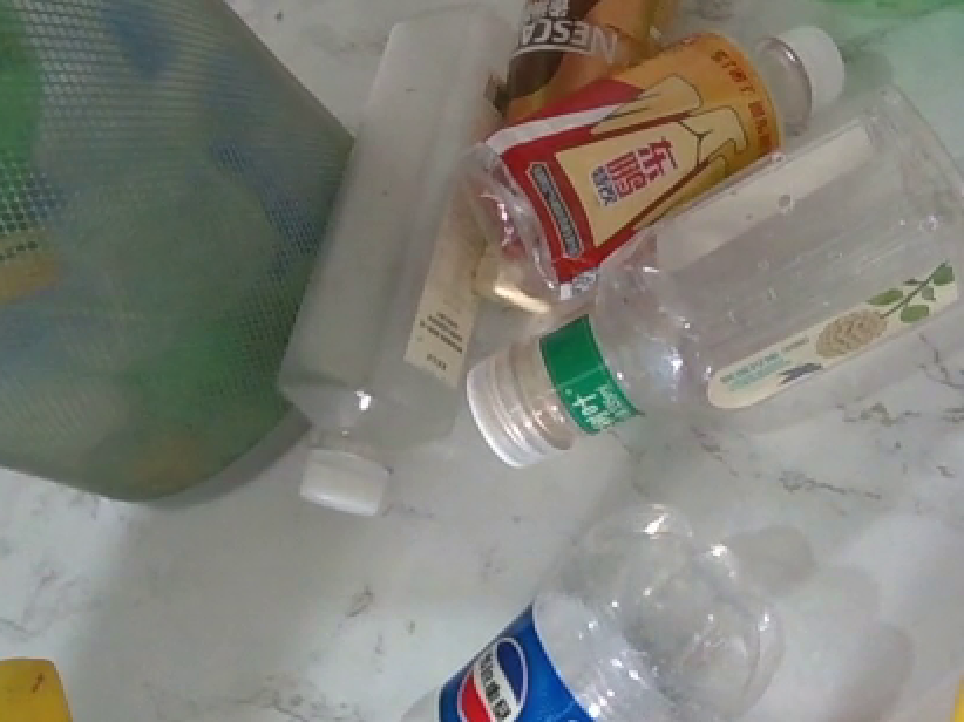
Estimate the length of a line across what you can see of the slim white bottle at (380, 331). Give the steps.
Physical span ≈ 20.6 cm
Edges: (347, 509), (441, 9)
Apparent span = √((441 - 347)² + (509 - 9)²) = 509 px
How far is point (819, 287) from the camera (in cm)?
25.9
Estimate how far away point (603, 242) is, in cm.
28.7
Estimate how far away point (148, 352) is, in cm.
32.2
